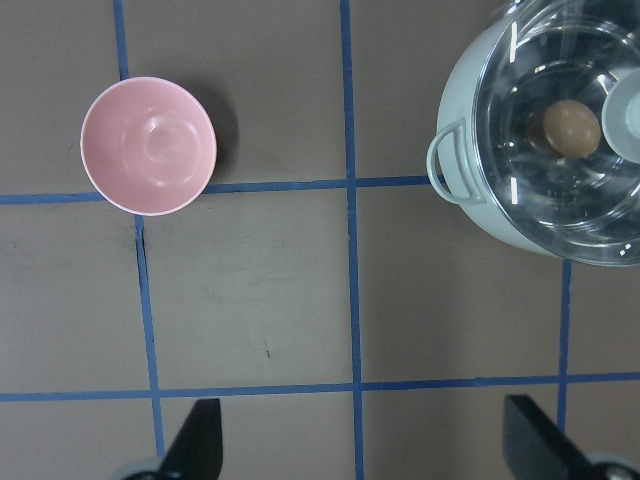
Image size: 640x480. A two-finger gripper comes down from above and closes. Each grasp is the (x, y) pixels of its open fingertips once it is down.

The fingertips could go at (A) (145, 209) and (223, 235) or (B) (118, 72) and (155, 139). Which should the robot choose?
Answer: B

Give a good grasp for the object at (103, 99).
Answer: [[150, 222], [158, 154]]

